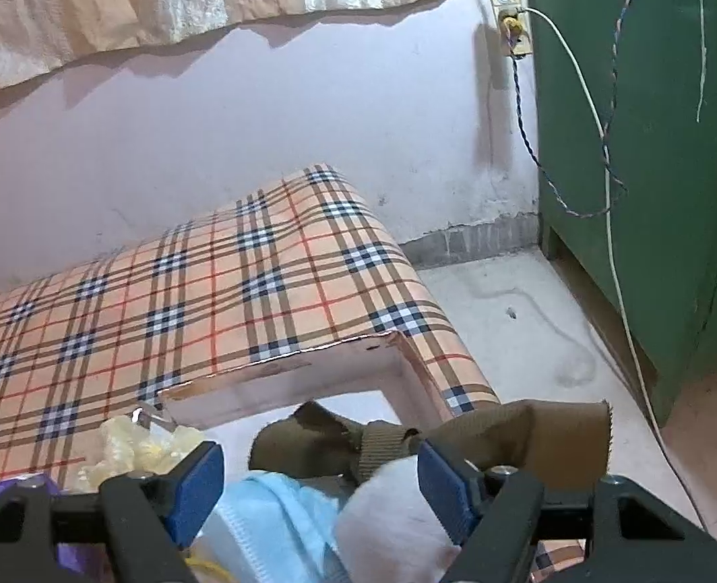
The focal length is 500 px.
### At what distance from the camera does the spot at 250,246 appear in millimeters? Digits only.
519

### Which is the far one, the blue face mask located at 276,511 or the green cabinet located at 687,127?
green cabinet

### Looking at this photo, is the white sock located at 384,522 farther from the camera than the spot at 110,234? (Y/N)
N

